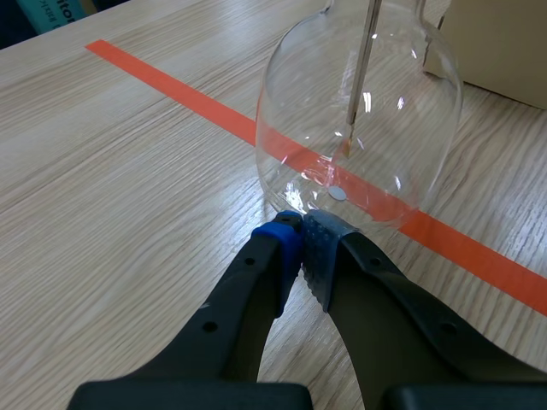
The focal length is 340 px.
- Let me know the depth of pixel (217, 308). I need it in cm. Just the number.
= 7.1
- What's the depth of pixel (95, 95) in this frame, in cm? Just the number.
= 27.4
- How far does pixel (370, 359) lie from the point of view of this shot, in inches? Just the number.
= 3.4
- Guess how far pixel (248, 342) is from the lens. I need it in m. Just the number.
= 0.071
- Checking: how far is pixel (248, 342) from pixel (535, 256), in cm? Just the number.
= 17.0
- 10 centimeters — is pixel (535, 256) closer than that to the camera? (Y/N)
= N.
